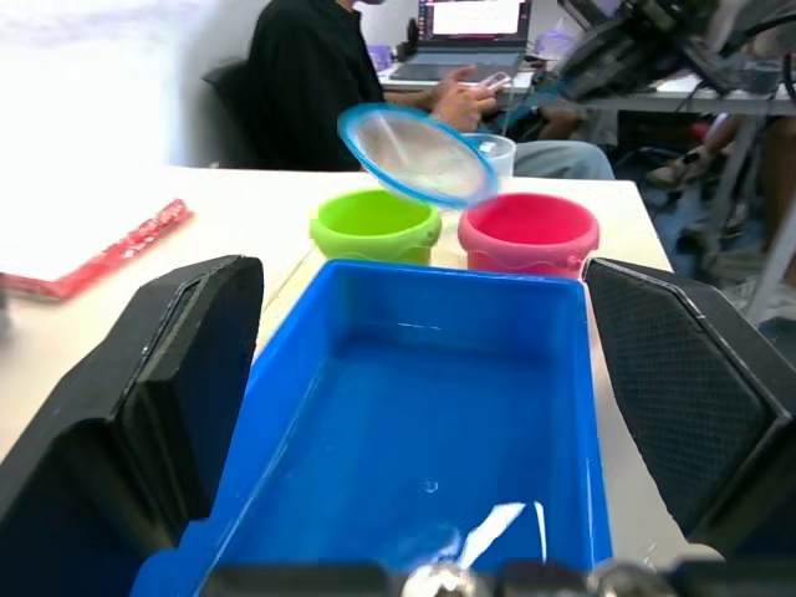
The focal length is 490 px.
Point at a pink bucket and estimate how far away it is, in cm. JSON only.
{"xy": [540, 248], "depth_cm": 35.5}
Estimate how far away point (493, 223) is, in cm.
41.6
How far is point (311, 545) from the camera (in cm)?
24.8
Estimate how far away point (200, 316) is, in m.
0.07
